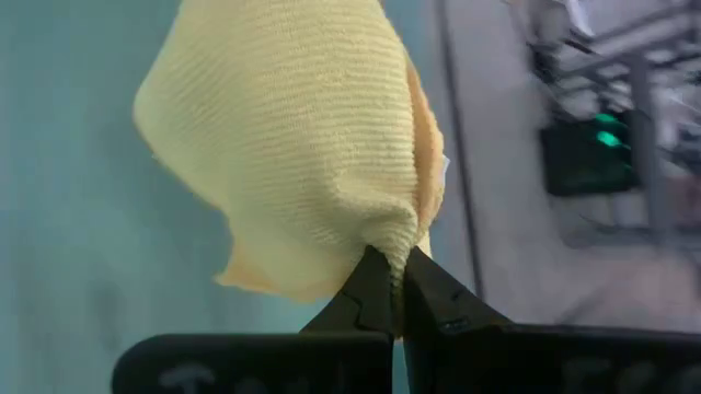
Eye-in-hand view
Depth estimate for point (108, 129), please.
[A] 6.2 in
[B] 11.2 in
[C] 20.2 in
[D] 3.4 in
A
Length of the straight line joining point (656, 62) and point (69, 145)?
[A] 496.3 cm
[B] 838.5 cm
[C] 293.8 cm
C
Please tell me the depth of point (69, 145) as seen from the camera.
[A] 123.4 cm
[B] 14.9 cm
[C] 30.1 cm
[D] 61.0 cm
B
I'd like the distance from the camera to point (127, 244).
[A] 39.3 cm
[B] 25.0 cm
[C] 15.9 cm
C
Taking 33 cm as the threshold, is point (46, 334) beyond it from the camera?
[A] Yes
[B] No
B
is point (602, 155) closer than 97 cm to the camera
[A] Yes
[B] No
B
